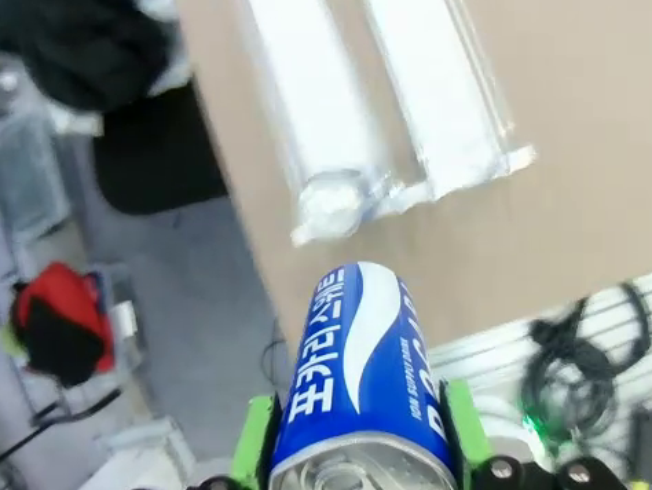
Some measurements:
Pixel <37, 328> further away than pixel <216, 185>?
yes
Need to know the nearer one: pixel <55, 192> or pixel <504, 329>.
pixel <504, 329>
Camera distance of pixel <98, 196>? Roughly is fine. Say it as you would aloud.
one hundred fifty-six centimetres
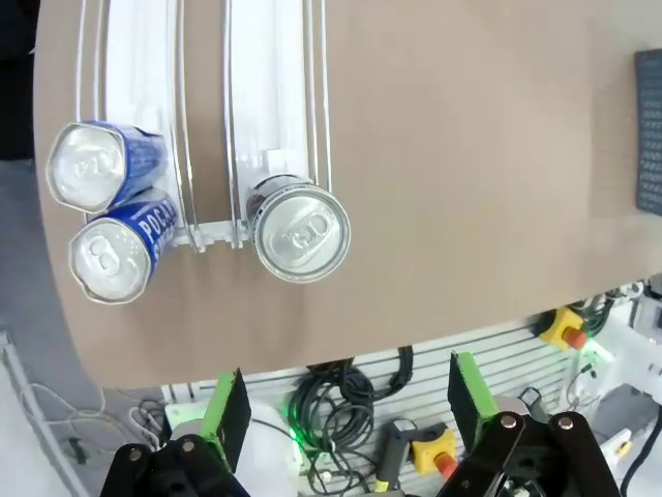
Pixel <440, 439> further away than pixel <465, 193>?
yes
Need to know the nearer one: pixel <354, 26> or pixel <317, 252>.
pixel <317, 252>
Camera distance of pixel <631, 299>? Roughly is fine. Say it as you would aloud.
seventy-five centimetres
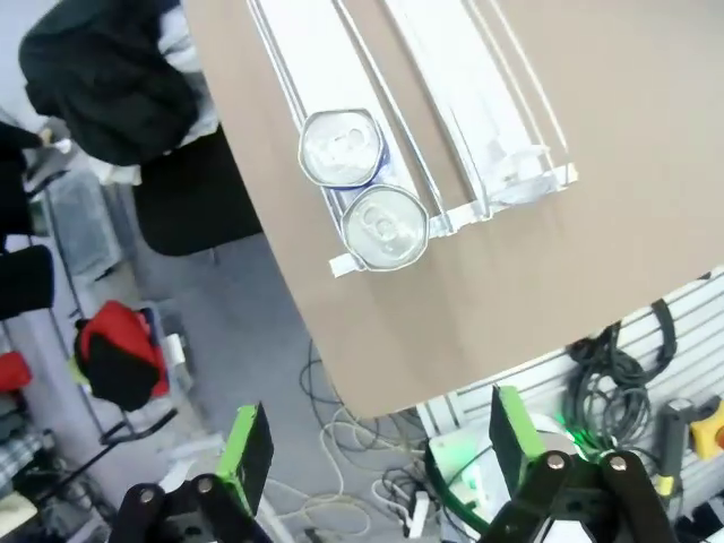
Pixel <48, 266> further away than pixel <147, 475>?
no
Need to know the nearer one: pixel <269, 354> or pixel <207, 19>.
pixel <207, 19>
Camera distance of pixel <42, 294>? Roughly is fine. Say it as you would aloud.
one hundred two centimetres
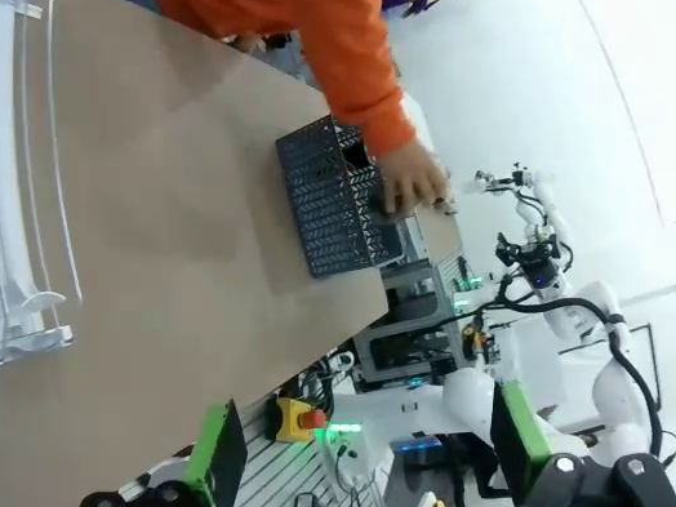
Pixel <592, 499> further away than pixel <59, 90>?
no
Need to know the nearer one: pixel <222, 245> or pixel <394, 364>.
pixel <222, 245>
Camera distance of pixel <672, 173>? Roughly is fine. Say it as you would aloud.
three hundred forty-seven centimetres
